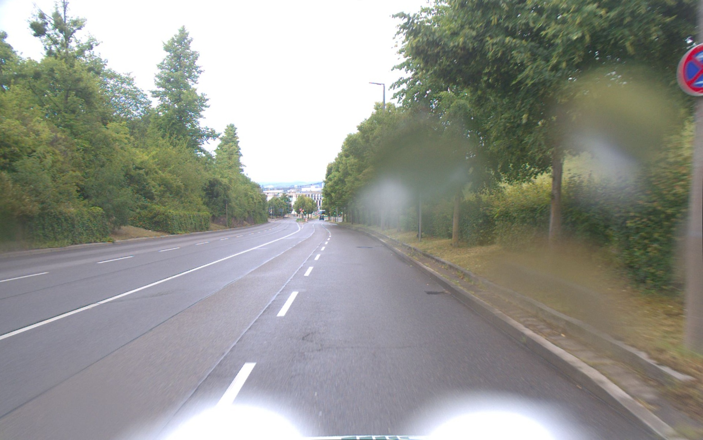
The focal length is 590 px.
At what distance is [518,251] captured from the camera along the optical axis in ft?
49.8

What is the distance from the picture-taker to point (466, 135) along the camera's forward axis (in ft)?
68.6

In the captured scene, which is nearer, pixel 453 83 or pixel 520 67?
pixel 520 67

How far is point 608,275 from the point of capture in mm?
9479

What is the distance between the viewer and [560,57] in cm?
865

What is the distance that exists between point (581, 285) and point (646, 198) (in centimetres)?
199

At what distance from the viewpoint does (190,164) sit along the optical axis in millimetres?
49309

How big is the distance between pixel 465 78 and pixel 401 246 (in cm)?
1537

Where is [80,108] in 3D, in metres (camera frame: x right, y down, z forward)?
(-16.01, -5.95, 34.17)

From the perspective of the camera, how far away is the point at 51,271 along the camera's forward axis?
48.8 ft

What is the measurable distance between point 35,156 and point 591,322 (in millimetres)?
20796

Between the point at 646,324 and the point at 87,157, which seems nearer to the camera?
the point at 646,324

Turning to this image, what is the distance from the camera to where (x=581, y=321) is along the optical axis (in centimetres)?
700

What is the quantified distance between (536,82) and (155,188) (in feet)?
112

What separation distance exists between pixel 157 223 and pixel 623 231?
33689mm

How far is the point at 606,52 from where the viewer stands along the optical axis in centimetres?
861

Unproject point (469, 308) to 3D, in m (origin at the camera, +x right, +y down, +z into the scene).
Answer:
(1.91, 1.50, 10.05)

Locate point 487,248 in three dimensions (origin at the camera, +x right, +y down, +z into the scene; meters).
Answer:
(4.12, 0.96, 18.71)

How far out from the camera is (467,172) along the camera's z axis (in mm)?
21942

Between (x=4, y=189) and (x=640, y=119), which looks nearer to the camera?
(x=640, y=119)

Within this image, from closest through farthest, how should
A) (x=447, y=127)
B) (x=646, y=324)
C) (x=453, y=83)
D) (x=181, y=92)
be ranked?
1. (x=646, y=324)
2. (x=453, y=83)
3. (x=447, y=127)
4. (x=181, y=92)

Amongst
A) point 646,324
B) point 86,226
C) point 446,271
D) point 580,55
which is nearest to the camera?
point 646,324

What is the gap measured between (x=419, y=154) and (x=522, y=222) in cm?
760
